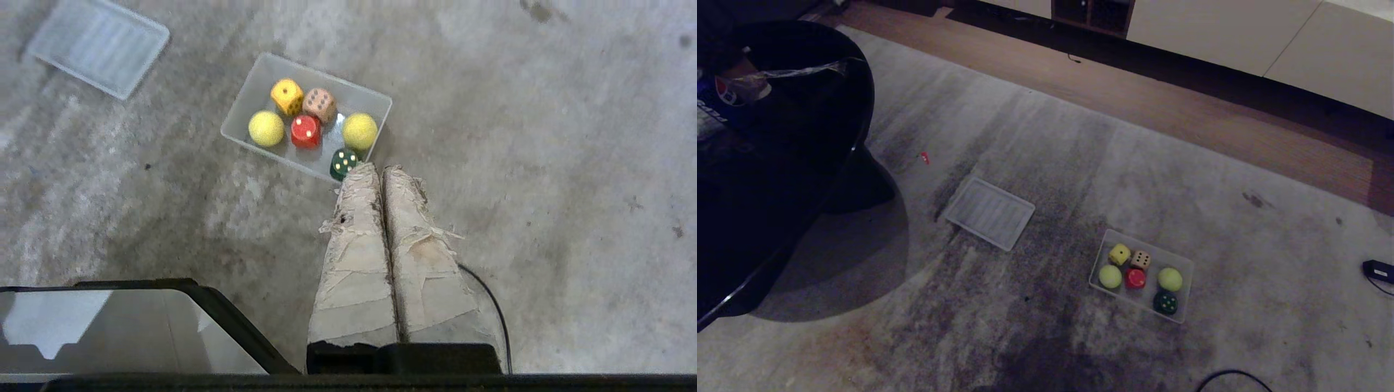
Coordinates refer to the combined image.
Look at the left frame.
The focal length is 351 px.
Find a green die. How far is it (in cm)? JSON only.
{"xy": [343, 161], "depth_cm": 61.6}
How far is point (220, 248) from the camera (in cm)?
65.2
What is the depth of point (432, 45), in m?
0.712
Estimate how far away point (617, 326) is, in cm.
59.5
